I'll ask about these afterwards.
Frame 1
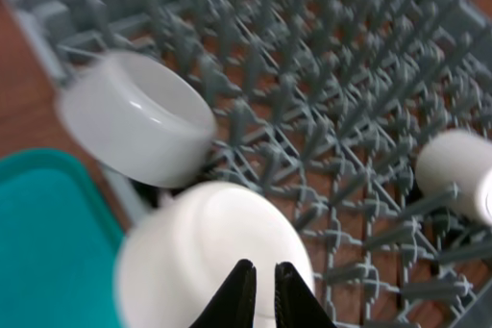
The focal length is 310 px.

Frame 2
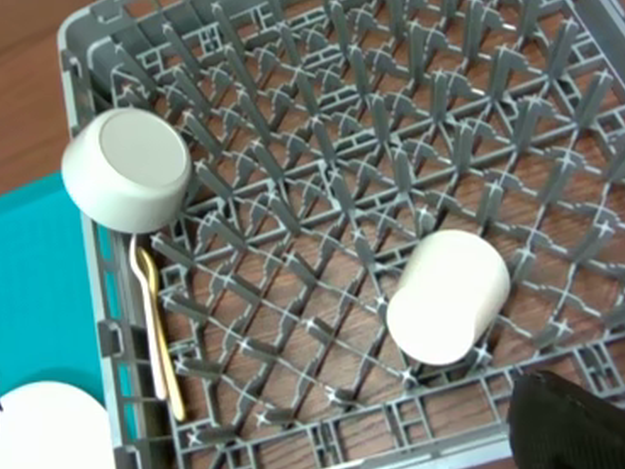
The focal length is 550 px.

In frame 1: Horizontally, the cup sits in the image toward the left.
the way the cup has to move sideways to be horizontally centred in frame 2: left.
